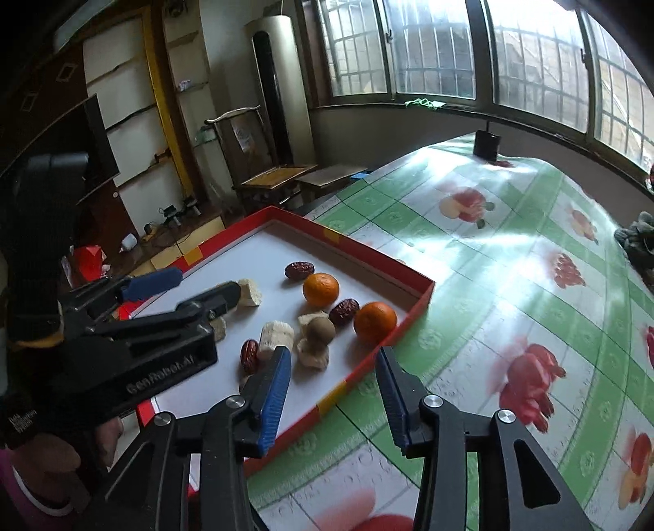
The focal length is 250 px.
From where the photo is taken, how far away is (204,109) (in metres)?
1.333

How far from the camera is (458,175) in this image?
36.3cm

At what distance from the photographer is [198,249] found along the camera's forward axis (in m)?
0.304

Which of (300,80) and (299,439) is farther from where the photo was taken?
(300,80)

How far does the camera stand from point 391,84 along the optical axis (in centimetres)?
120.6

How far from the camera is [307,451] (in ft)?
0.500

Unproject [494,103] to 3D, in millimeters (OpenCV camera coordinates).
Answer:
(899, -1015, 857)

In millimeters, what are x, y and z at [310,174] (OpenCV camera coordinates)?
(-111, -716, 1434)

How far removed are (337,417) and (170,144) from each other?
6.592 feet

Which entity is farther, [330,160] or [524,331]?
[330,160]

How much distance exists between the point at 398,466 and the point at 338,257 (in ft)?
0.736

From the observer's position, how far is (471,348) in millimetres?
191

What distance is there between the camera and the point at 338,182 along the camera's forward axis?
1.301 meters

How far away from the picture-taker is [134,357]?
0.264 feet

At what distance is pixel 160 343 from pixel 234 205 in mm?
2052

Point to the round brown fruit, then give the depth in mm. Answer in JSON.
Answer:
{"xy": [321, 332], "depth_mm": 188}

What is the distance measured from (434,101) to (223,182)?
1.647 m

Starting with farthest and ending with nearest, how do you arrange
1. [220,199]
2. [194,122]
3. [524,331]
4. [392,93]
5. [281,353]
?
[220,199], [194,122], [392,93], [524,331], [281,353]
